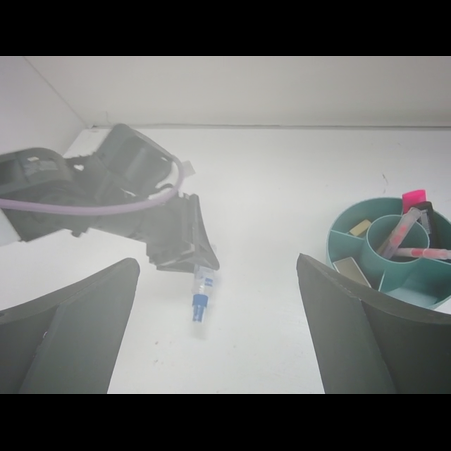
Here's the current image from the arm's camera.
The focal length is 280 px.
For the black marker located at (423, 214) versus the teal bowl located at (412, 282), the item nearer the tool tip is the black marker.
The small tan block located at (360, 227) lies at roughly 39.3 cm from the camera.
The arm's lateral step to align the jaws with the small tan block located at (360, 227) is 19.6 cm to the right.
